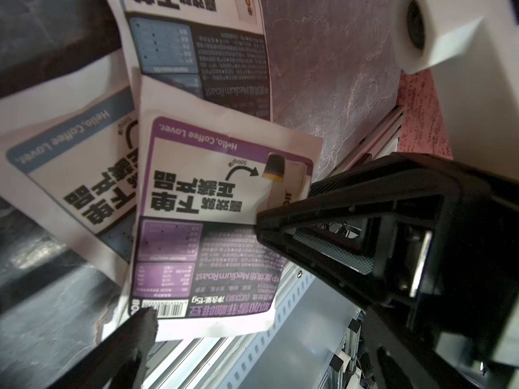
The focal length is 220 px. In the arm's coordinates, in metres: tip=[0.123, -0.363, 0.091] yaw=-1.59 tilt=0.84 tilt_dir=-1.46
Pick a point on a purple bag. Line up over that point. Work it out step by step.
Purple bag: pixel (203, 219)
Spot straight below the gripper: (212, 277)
Error right in the picture ≈ -0.001 m
Error up in the picture ≈ 0.031 m
Picture right, in the arm's axes = (cos(yaw), sin(yaw)) = (cos(-1.59), sin(-1.59)) = (-0.019, -1.000)
Picture up, in the arm's axes = (-sin(yaw), cos(yaw)) = (1.000, -0.019)
Move = error right · picture right + error up · picture up = -0.001 · (-0.019, -1.000) + 0.031 · (1.000, -0.019) = (0.031, 0.000) m
Target = tip + move = (0.123, -0.363) + (0.031, 0.000) = (0.154, -0.363) m
Distance to move = √(0.031² + 0.000²) = 0.031 m
Lined up before moving (within 0.02 m)? 0.031 ≥ 0.02, so no
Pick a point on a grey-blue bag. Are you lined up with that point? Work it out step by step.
Grey-blue bag: pixel (68, 161)
Spot straight below the gripper: (212, 277)
Error right in the picture ≈ -0.040 m
Error up in the picture ≈ 0.061 m
Picture right, in the arm's axes = (cos(yaw), sin(yaw)) = (cos(-1.59), sin(-1.59)) = (-0.019, -1.000)
Picture up, in the arm's axes = (-sin(yaw), cos(yaw)) = (1.000, -0.019)
Move = error right · picture right + error up · picture up = -0.040 · (-0.019, -1.000) + 0.061 · (1.000, -0.019) = (0.062, 0.039) m
Target = tip + move = (0.123, -0.363) + (0.062, 0.039) = (0.185, -0.324) m
Distance to move = √(0.062² + 0.039²) = 0.073 m
Lined up (within 0.02 m)? 0.073 ≥ 0.02, so no
